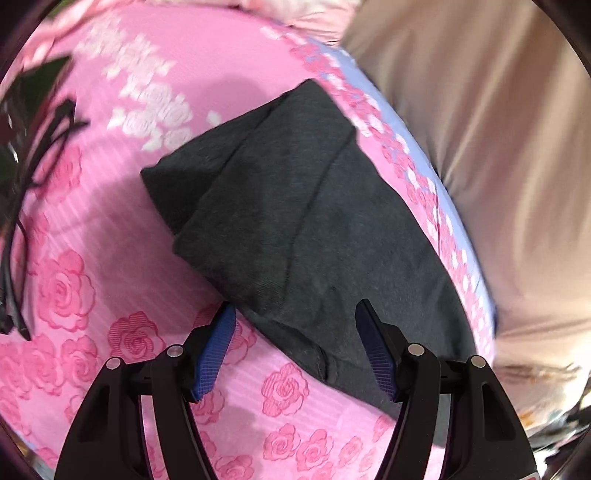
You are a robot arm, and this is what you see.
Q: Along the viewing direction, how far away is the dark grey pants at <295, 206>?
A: 12 cm
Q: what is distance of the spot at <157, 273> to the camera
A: 9 cm
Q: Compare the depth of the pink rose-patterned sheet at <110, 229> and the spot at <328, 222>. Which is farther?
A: The spot at <328, 222>
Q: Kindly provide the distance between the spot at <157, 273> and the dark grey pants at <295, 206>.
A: 8 cm
